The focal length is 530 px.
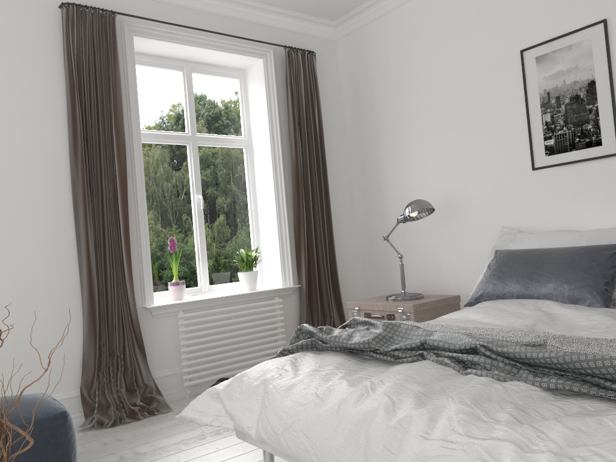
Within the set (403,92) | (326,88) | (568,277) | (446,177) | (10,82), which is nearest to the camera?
(568,277)

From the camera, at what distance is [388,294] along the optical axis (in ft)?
15.3

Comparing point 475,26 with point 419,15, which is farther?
point 419,15

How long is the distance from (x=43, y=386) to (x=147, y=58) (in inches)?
99.0

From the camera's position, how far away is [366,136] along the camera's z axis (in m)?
4.77

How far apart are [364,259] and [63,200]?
101 inches

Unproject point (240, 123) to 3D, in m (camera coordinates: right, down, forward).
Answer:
(-0.60, -0.95, 4.72)

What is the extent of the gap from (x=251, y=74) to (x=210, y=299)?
6.66 feet

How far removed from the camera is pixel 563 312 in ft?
8.55

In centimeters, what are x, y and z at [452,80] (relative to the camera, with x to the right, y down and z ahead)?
(109, -113, 402)

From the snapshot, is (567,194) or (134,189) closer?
(567,194)

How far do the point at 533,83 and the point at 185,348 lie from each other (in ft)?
9.74

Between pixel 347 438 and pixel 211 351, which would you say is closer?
pixel 347 438

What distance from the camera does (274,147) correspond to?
14.8ft

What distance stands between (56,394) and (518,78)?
11.9 ft

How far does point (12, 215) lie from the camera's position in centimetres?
324

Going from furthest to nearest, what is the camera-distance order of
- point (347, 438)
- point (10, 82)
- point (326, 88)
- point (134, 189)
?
point (326, 88) → point (134, 189) → point (10, 82) → point (347, 438)

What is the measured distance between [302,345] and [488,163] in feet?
7.16

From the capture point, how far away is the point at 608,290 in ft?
8.66

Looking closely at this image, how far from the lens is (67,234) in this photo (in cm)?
343

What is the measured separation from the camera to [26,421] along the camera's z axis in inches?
88.5

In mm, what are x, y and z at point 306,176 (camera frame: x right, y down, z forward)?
(-13, -460, 4512)

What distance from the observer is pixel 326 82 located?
4.90 meters
